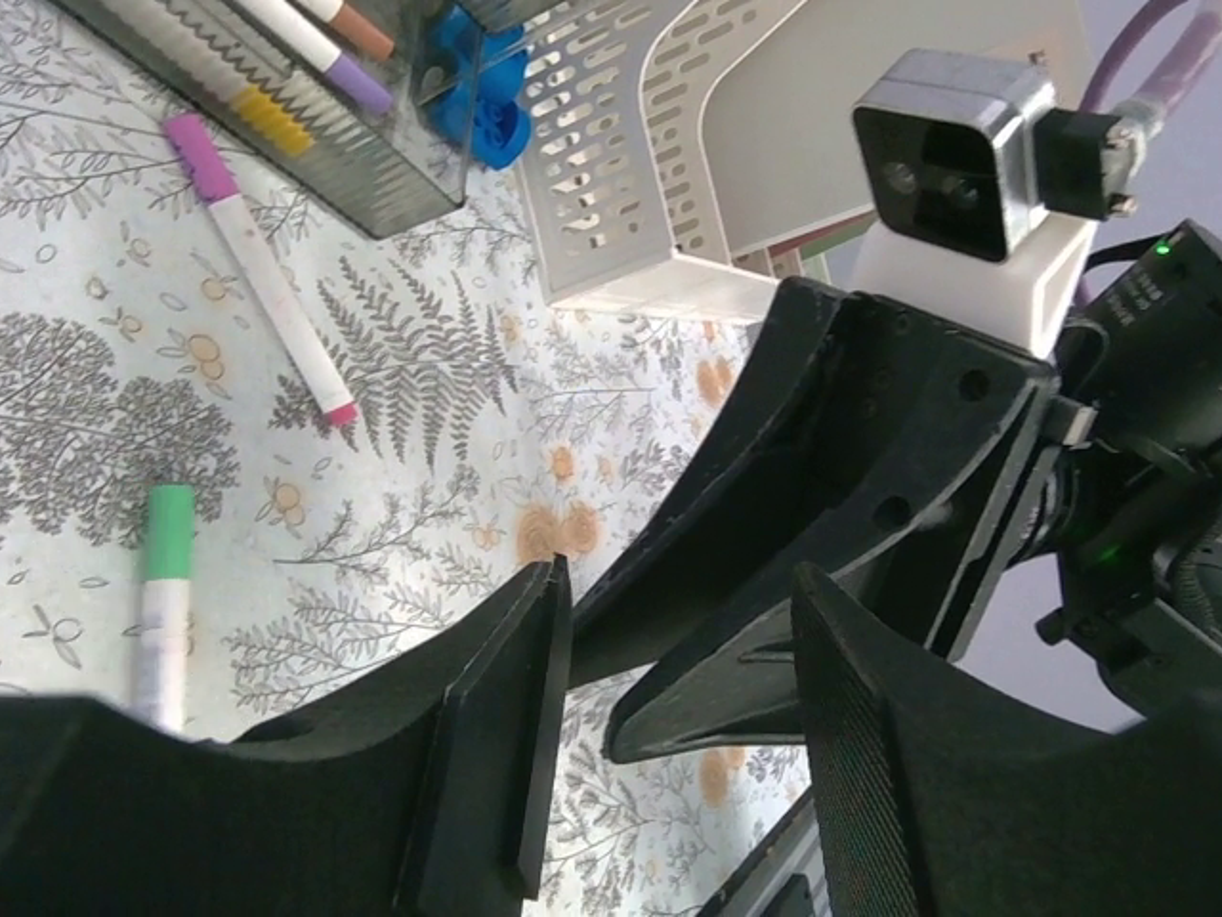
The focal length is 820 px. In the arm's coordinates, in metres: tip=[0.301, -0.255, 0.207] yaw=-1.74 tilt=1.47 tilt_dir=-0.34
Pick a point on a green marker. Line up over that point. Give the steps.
Green marker: at (168, 533)
Going straight down, the gripper lands at: (77, 688)
Gap right in the image ≈ 0.008 m
Gap up in the image ≈ 0.050 m
Image right, in the arm's axes = (cos(yaw), sin(yaw)) = (cos(-1.74), sin(-1.74)) = (-0.168, -0.986)
Image up, in the arm's axes = (-sin(yaw), cos(yaw)) = (0.986, -0.168)
Move = gap right * image right + gap up * image up = 0.008 * (-0.168, -0.986) + 0.050 * (0.986, -0.168) = (0.048, -0.016) m
New position = tip + move = (0.301, -0.255) + (0.048, -0.016) = (0.349, -0.271) m
Distance to move = sqrt(0.048^2 + (-0.016)^2) = 0.051 m
Already lined up (within 0.02 m)? 0.051 >= 0.02, so no
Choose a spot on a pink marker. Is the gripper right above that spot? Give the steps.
Pink marker: at (186, 128)
Going straight down, the gripper lands at: (77, 688)
Gap right in the image ≈ -0.035 m, after correcting for the viewing angle (in raw pixels, the point is right of the landing spot)
Gap up in the image ≈ 0.192 m
Image right, in the arm's axes = (cos(yaw), sin(yaw)) = (cos(-1.74), sin(-1.74)) = (-0.168, -0.986)
Image up, in the arm's axes = (-sin(yaw), cos(yaw)) = (0.986, -0.168)
Move = gap right * image right + gap up * image up = -0.035 * (-0.168, -0.986) + 0.192 * (0.986, -0.168) = (0.195, 0.002) m
New position = tip + move = (0.301, -0.255) + (0.195, 0.002) = (0.496, -0.253) m
Distance to move = sqrt(0.195^2 + 0.002^2) = 0.195 m
Lined up (within 0.02 m)? 0.195 >= 0.02, so no
